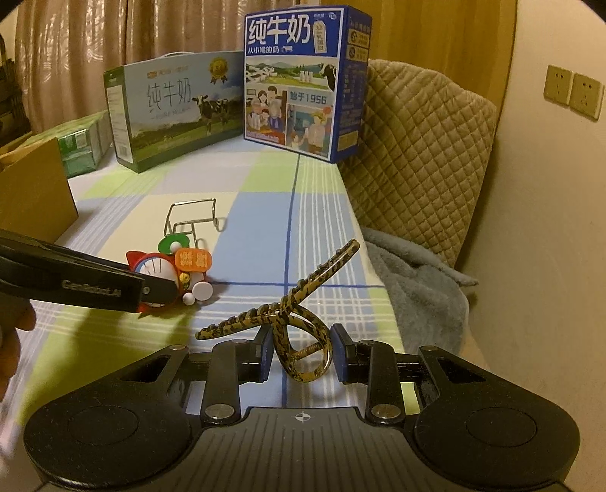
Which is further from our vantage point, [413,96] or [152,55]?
[152,55]

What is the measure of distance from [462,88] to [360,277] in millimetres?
550

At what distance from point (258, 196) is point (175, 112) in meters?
0.263

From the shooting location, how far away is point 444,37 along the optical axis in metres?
0.428

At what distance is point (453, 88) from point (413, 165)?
21.1cm

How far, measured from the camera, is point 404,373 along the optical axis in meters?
0.084

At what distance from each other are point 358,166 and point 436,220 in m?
0.253

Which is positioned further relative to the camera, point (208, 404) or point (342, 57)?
point (342, 57)

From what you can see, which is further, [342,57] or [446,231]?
[446,231]

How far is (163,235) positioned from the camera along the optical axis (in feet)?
0.973

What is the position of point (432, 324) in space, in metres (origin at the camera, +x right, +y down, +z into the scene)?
(0.268, 0.129, 0.535)

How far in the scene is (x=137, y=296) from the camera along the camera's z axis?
0.476 feet

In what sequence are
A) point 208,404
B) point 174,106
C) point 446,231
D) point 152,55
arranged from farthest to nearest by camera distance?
point 152,55 → point 446,231 → point 174,106 → point 208,404

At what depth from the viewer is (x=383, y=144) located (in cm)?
53.9

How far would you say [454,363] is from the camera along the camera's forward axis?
0.073 metres

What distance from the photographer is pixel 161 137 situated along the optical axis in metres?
0.433

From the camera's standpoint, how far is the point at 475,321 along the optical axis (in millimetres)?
715

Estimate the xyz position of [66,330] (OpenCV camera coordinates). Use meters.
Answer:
(-0.215, 0.062, 0.185)

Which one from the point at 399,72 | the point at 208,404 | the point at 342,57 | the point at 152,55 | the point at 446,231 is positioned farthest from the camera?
the point at 152,55

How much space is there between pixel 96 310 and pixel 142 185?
26.3 cm

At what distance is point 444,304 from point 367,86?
472mm

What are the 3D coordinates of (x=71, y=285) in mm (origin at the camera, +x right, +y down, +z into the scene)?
(-108, 11, 98)

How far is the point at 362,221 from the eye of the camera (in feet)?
2.137
